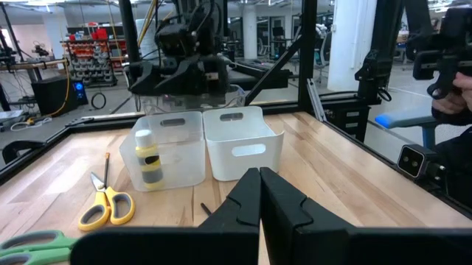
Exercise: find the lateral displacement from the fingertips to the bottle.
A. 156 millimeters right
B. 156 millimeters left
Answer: B
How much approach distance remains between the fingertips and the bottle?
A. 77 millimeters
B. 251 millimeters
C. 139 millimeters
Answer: B
